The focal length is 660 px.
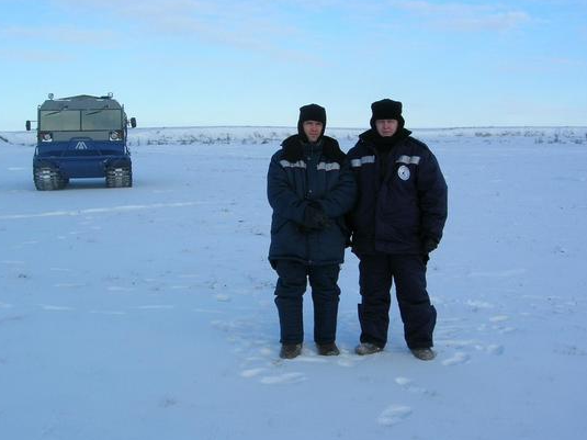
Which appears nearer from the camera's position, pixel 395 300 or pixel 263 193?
pixel 395 300

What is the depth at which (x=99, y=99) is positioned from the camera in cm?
1814

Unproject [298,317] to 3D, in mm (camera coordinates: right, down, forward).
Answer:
(39, 696, 4746)

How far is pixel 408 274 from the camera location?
4.65 m

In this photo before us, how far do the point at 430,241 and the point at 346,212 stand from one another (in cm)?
61

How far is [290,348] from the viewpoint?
4726 mm

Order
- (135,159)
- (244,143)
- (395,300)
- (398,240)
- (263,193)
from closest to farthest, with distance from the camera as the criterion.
(398,240) → (395,300) → (263,193) → (135,159) → (244,143)

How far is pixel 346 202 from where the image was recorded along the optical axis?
4.59 metres

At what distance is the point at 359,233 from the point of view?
479cm

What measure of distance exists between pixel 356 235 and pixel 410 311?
0.66m

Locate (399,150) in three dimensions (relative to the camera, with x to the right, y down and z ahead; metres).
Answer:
(0.74, -0.48, 4.59)

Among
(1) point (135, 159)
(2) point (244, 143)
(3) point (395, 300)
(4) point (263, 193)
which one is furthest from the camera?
(2) point (244, 143)

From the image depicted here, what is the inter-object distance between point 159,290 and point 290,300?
2.29 m

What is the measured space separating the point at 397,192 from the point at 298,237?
75 centimetres

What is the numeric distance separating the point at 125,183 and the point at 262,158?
1222 centimetres

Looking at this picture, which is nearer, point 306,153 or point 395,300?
point 306,153

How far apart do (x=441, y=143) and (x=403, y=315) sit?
1446 inches

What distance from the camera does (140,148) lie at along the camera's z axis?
38495mm

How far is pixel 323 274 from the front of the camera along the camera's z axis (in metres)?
4.67

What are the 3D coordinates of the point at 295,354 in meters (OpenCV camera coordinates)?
(0.02, 0.96, 4.74)

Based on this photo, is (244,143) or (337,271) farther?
(244,143)

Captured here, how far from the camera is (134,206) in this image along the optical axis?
1318 centimetres

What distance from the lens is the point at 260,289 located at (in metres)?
6.70
